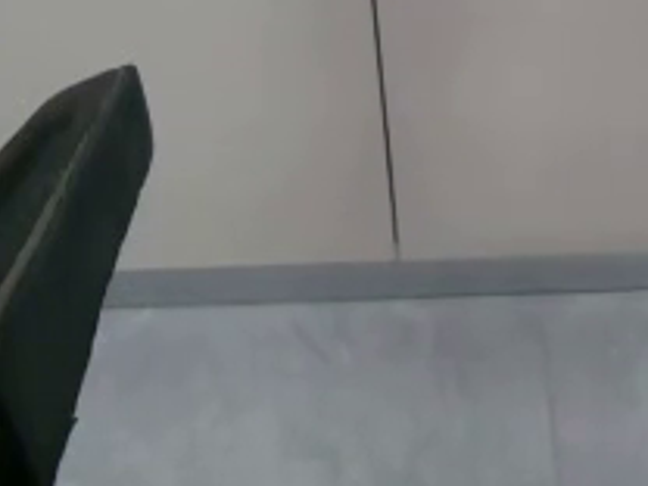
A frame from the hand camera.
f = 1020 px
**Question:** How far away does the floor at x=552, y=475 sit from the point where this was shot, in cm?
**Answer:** 81.6 cm

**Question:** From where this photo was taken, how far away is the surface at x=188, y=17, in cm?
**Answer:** 64.0 cm

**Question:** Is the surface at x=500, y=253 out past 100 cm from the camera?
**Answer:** no

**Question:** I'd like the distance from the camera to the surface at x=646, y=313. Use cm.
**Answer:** 88.9 cm

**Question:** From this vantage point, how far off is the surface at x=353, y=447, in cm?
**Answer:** 85.1 cm

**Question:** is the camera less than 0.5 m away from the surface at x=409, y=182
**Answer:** no

